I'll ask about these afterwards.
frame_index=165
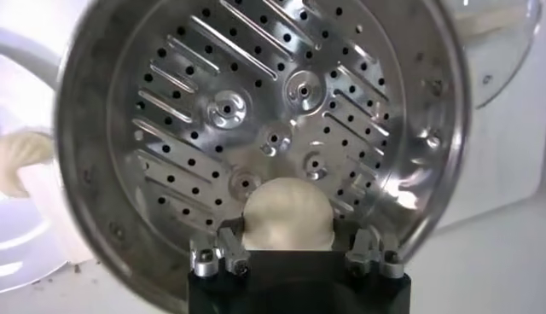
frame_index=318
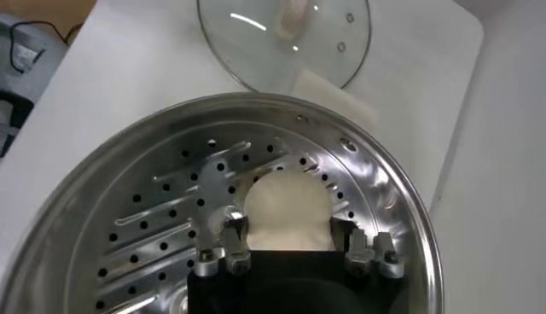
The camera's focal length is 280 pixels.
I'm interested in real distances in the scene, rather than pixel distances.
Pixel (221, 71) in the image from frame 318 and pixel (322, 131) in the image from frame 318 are 225mm apart.
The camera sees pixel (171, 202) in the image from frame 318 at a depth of 243mm.
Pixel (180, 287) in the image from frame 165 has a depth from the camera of 220mm.
